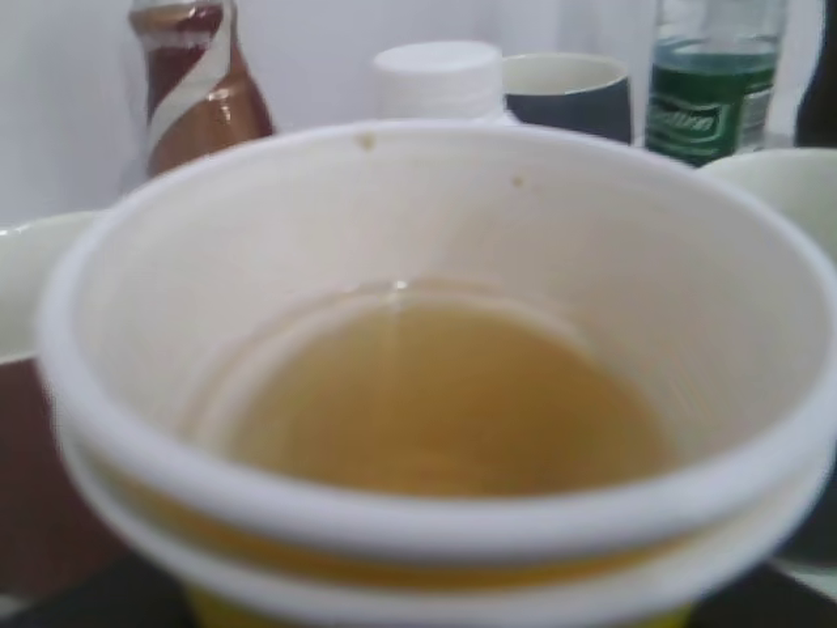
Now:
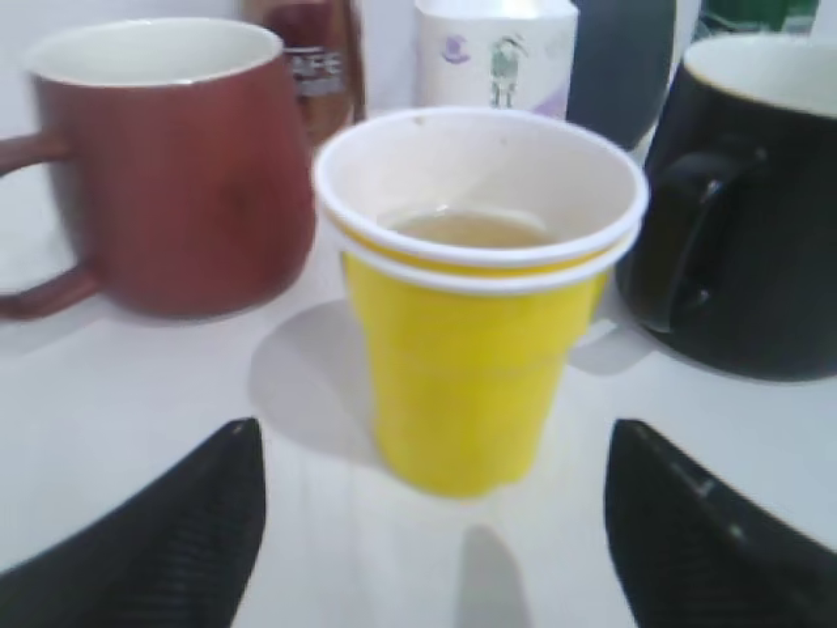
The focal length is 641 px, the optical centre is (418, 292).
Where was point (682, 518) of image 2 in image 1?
on the gripper
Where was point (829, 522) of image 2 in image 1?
out of view
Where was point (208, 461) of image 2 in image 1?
on the gripper
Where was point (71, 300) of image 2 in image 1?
out of view
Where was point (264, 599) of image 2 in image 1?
out of view
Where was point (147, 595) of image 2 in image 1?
on the gripper
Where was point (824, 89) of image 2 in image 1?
out of view
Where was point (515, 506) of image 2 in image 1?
out of view
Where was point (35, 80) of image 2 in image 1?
out of view
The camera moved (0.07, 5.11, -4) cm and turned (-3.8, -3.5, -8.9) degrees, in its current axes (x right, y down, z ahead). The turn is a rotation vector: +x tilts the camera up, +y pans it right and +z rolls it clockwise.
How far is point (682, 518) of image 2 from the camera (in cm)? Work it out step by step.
In image 1: it moves with the camera, so can't triangulate
Depth by eye ≈ 8.9 cm
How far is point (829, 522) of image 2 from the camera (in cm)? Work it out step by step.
In image 1: out of view, so can't triangulate
Depth by eye ≈ 16.5 cm
